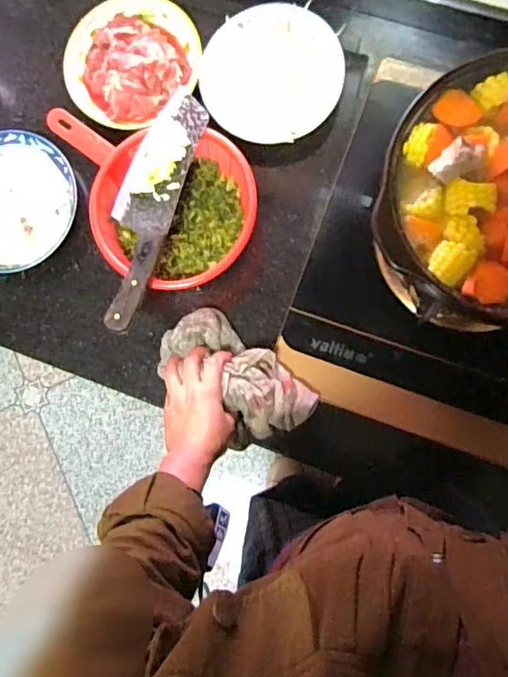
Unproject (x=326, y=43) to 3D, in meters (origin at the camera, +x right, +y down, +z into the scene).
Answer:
(0.086, -0.355, 0.671)

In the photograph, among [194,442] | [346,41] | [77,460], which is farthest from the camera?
[77,460]

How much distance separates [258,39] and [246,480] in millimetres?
986

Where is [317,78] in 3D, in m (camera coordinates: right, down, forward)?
(0.077, -0.317, 0.677)

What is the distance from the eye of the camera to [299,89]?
68.2 centimetres

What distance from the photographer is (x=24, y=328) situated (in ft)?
2.23

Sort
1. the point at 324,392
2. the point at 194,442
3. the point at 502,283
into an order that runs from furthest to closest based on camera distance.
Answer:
the point at 324,392, the point at 194,442, the point at 502,283

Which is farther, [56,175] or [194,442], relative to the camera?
[56,175]

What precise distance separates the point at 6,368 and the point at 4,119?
2.750 feet

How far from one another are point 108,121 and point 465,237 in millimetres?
465

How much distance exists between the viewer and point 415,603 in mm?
271

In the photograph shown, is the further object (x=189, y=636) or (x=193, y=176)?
(x=193, y=176)

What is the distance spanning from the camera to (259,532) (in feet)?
2.67

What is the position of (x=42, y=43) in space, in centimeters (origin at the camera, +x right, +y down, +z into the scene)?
(-28.7, -39.7, 73.3)

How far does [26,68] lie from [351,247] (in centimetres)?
49.9

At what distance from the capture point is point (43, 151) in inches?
26.68

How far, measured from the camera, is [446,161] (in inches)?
19.41

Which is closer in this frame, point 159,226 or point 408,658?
point 408,658

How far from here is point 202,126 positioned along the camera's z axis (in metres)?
0.61

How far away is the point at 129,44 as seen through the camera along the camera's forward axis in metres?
0.68

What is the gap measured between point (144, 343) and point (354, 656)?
494 mm

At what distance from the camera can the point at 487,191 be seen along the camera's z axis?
0.49 meters

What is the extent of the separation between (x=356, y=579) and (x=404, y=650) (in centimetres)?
4.3
